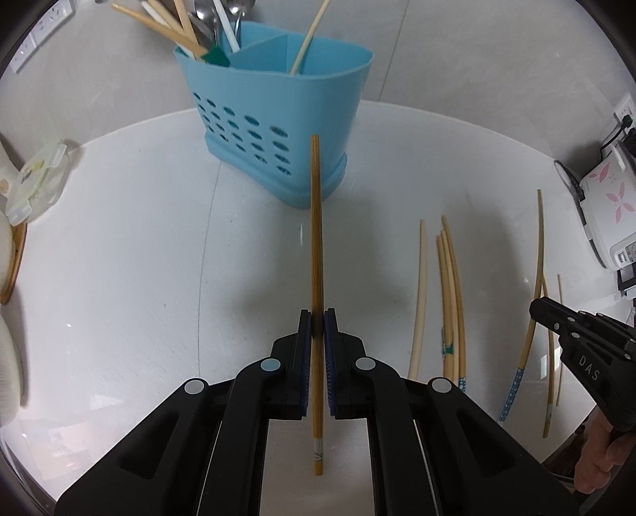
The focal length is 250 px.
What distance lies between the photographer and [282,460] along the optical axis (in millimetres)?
152

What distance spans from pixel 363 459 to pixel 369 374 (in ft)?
0.526

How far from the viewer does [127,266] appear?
7.67 inches

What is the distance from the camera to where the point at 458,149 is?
0.274m

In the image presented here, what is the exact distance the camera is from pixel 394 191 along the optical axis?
0.239m

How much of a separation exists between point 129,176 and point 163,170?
55 millimetres

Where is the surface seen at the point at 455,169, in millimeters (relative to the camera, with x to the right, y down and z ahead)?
(179, -117, 260)

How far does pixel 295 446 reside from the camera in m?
0.157

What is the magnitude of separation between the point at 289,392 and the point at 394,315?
15.1 centimetres

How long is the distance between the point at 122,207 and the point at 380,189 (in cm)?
29.3

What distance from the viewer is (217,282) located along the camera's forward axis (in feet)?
0.648

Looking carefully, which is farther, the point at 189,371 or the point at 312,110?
the point at 189,371

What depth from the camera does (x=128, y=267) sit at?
195mm

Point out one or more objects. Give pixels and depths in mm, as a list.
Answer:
- brown chopstick (316, 254): 140 mm
- blue holder (278, 115): 131 mm

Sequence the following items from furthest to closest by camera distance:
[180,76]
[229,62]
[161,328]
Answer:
[180,76], [161,328], [229,62]

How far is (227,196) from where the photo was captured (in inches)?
8.87

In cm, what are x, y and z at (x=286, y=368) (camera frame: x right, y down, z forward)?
(-1.0, 3.6, 7.6)
